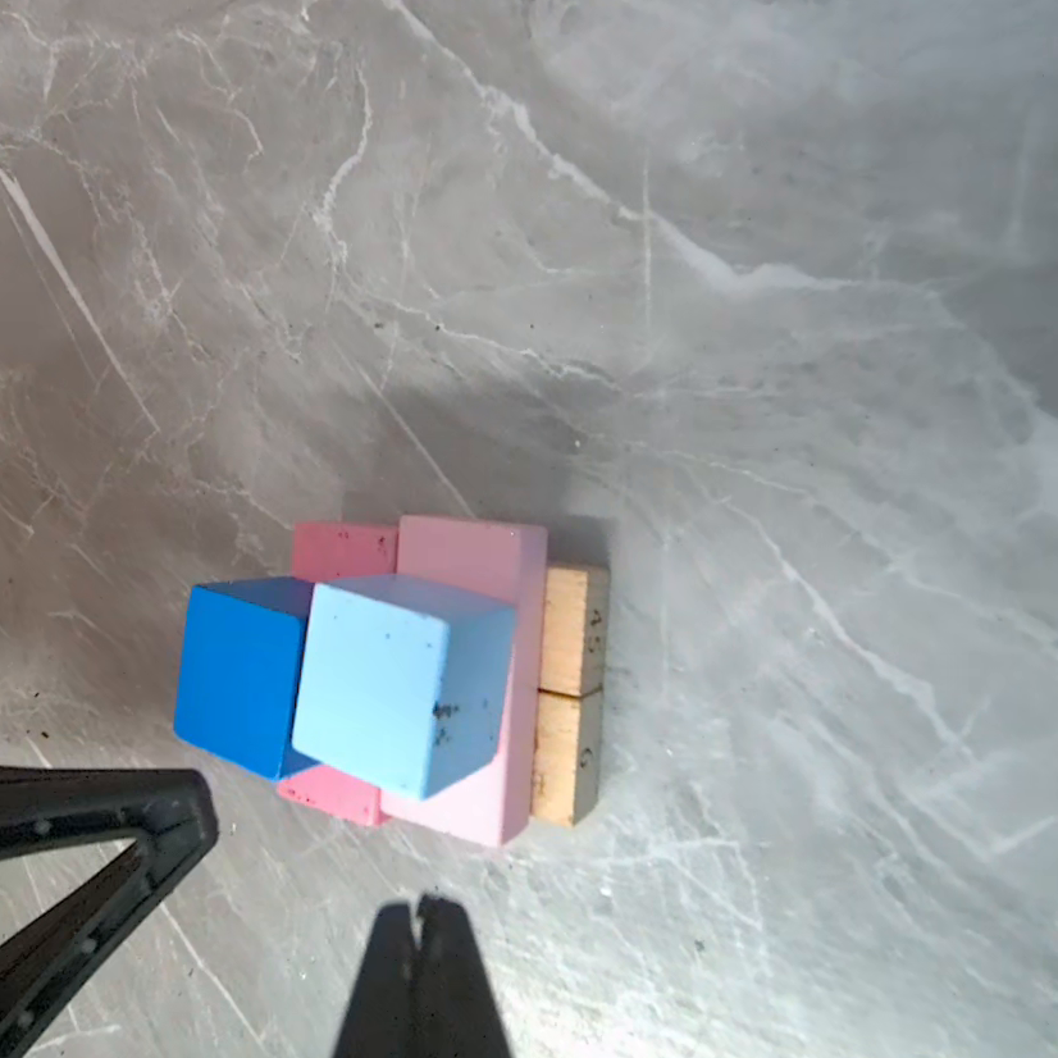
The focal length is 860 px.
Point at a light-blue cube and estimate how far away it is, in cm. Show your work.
Position in the image: (401, 688)
Endpoints: (302, 668), (502, 701)
Span in pixels = sqrt((502 - 302)^2 + (701 - 668)^2) = 203 px
Physical span ≈ 3.8 cm
Distance = focal length * physical span / span in pixels = 860 * 3.8 / 203 = 16.1 cm
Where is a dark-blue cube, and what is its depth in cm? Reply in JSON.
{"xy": [247, 619], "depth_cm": 16.8}
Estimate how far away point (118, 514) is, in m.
0.279
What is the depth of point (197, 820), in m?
0.183
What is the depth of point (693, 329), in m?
0.186
